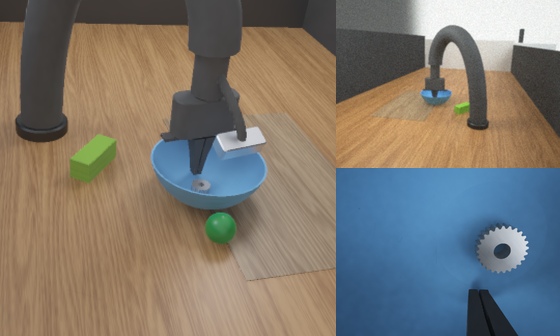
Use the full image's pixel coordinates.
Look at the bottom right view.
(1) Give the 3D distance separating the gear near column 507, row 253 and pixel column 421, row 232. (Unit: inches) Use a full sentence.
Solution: A string stretched from the gear near column 507, row 253 to pixel column 421, row 232 would measure 2.2in.
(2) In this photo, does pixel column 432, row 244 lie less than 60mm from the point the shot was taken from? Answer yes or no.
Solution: No.
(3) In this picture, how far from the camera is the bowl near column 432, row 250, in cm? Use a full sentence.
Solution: In camera coordinates, the bowl near column 432, row 250 has a depth of 9.6cm.
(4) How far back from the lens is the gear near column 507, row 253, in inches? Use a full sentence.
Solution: The gear near column 507, row 253 sits 3.4in from the camera.
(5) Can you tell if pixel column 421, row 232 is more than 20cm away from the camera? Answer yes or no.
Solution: No.
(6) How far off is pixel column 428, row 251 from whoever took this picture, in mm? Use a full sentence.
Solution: Pixel column 428, row 251 is at a depth of 96mm.
